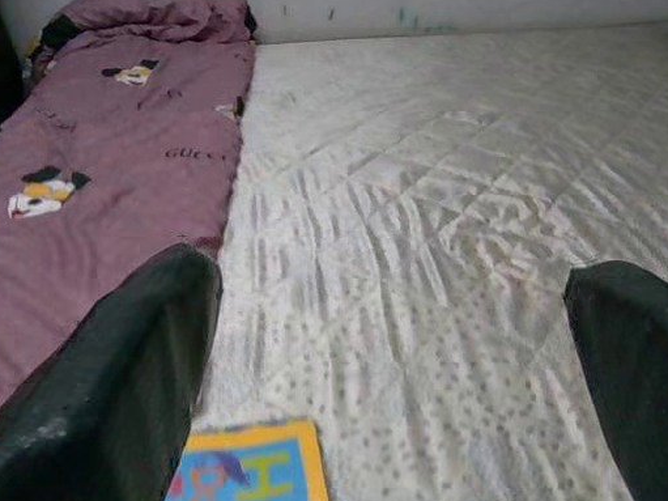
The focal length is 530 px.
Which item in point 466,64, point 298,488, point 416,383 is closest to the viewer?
point 298,488

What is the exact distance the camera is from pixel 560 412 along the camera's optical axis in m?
0.471

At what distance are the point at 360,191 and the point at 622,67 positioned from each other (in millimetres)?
817

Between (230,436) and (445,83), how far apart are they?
907 mm

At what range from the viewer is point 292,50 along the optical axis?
1.324 metres

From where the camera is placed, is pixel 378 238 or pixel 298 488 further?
pixel 378 238

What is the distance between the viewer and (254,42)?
1386 millimetres

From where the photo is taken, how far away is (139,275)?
8.3 cm

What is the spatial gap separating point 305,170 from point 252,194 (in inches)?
3.87

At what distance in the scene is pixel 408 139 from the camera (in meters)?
0.913

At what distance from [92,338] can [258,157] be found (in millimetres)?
831

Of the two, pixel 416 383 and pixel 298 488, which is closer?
pixel 298 488

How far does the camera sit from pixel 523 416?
1.539ft

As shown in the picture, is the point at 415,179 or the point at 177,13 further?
the point at 177,13

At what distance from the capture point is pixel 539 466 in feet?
1.416

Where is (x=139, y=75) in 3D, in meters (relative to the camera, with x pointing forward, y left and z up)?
(1.117, 0.403, 0.363)

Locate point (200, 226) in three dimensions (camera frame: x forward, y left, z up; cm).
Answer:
(68.4, 16.9, 3.0)

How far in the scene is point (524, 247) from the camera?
66.3 cm

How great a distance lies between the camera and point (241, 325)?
0.575 m

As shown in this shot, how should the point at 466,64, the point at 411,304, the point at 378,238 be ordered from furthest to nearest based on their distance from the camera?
the point at 466,64 > the point at 378,238 > the point at 411,304

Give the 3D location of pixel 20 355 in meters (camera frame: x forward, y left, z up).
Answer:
(0.524, 0.304, -0.102)

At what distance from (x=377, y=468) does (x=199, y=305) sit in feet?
1.283

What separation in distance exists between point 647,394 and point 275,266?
1.930 feet
